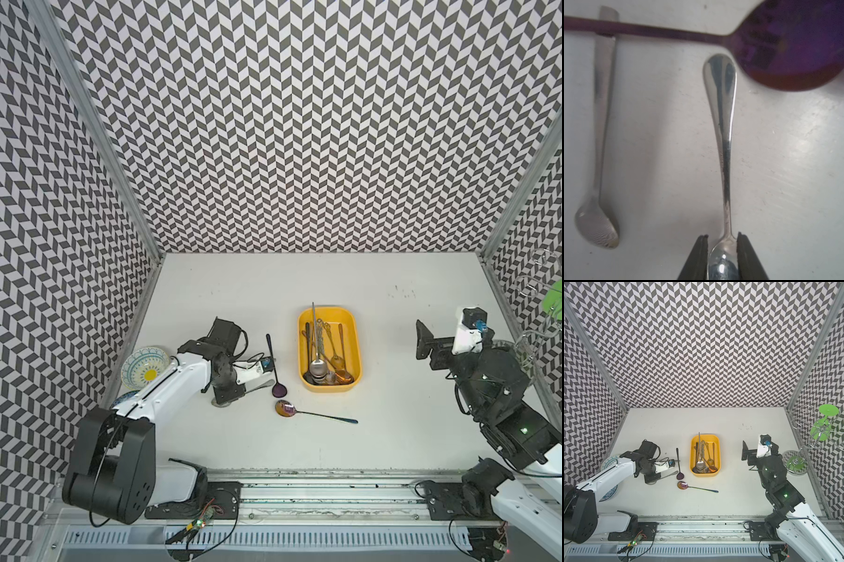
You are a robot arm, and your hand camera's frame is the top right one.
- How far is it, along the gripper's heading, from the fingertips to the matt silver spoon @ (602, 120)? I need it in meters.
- 0.041 m.
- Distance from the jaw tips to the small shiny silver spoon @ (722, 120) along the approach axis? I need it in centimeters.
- 3.3 cm.
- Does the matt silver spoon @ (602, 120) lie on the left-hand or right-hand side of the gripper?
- Left.
